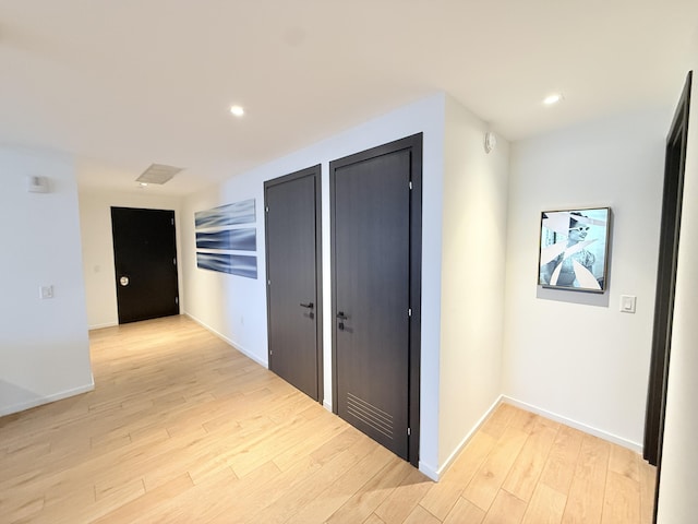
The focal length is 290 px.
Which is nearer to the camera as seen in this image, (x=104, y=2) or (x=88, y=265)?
(x=104, y=2)

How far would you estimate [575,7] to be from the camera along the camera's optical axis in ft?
3.46

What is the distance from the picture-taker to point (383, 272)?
2.00 metres

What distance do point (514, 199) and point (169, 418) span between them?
3.49 metres

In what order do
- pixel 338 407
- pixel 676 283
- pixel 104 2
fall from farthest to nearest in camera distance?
pixel 338 407 → pixel 676 283 → pixel 104 2

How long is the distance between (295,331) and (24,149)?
2928mm

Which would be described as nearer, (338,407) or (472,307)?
(472,307)

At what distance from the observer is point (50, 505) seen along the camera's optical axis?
164cm

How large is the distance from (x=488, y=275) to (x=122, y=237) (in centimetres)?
583

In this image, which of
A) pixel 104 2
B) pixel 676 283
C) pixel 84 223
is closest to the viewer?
pixel 104 2

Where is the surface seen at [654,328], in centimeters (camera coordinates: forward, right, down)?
(189, 202, 44)

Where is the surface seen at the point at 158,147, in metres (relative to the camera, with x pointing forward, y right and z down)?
(2.62, -1.74, -1.04)

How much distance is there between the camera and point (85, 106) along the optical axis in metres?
1.81

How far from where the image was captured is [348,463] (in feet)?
6.38

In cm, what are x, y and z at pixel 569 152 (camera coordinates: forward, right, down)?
(218, 168, -83)

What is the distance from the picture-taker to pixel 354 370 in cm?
227

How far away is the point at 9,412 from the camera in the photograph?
8.41 ft

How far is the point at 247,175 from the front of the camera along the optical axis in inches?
138

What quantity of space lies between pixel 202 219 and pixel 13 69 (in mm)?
3369

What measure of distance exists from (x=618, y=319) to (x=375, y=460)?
6.51ft

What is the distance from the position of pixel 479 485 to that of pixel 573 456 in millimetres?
779

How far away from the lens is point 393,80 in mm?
1536

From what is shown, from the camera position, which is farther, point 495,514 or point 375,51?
point 495,514
